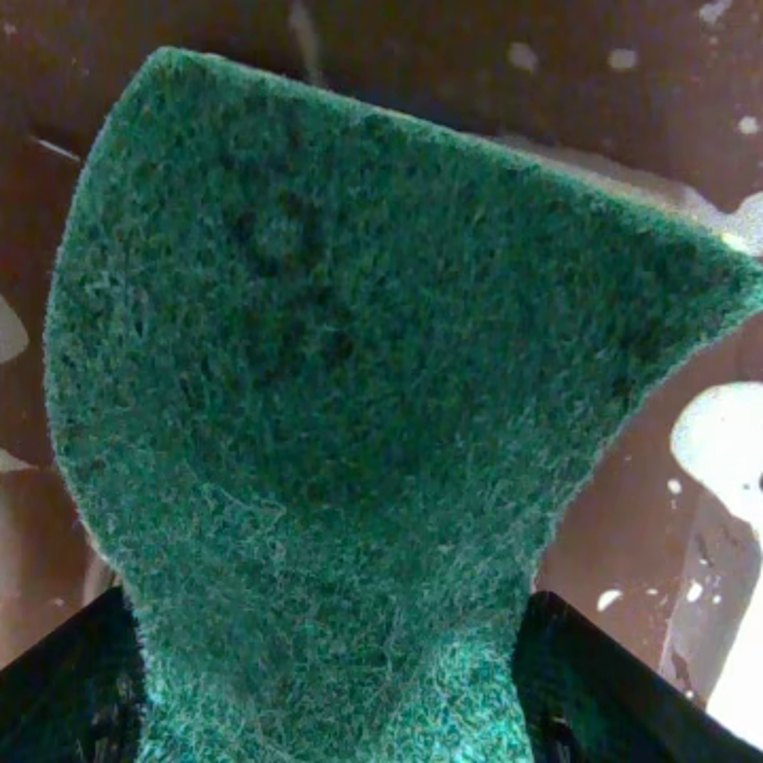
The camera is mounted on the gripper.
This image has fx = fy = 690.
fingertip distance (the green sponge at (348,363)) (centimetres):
4
